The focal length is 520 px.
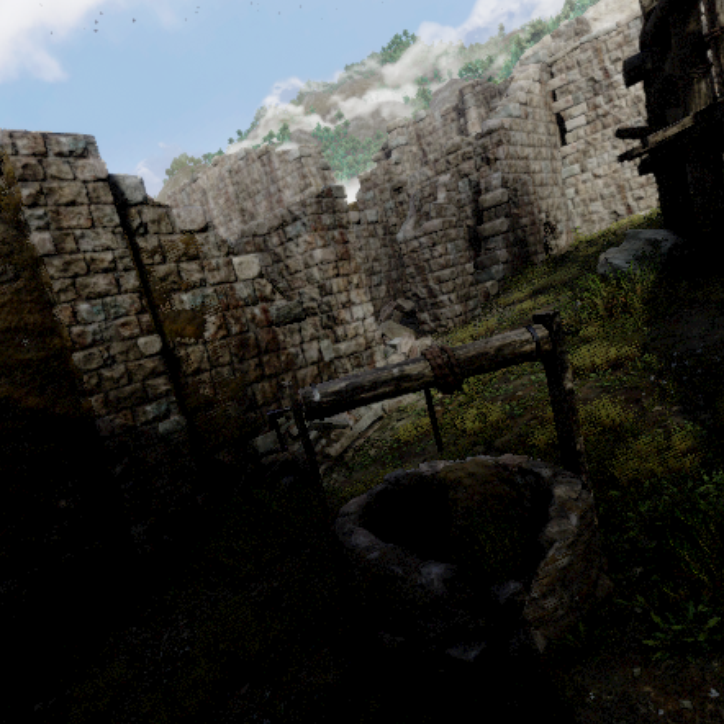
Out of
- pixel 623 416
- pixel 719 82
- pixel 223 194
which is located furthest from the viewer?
pixel 223 194

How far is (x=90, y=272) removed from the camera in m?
7.36

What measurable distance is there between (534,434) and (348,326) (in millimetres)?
5565

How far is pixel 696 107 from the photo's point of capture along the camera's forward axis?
945 centimetres

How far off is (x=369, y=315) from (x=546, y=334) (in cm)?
789

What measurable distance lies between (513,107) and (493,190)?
3384 millimetres

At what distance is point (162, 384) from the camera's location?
7.97m

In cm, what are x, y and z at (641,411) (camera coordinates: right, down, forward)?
(298, 55, 589)

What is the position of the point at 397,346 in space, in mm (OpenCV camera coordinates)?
(859, -370, 13361)

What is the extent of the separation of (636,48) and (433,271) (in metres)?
12.9

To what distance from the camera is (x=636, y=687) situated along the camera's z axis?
117 inches

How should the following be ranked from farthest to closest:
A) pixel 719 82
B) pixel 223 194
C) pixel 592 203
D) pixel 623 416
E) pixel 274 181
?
pixel 223 194 > pixel 274 181 > pixel 592 203 > pixel 719 82 > pixel 623 416

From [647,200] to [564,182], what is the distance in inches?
123

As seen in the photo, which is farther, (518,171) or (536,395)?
(518,171)

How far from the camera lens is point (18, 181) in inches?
268

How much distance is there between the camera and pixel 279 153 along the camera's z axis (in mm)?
25106

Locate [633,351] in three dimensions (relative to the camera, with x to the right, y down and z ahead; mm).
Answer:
(3528, -119, 7225)

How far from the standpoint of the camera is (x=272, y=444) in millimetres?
9497

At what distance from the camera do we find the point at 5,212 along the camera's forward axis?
693 centimetres

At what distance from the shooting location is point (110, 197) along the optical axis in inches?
304

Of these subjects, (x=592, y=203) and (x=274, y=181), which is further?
(x=274, y=181)

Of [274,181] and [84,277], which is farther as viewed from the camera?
[274,181]

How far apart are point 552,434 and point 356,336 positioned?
615cm
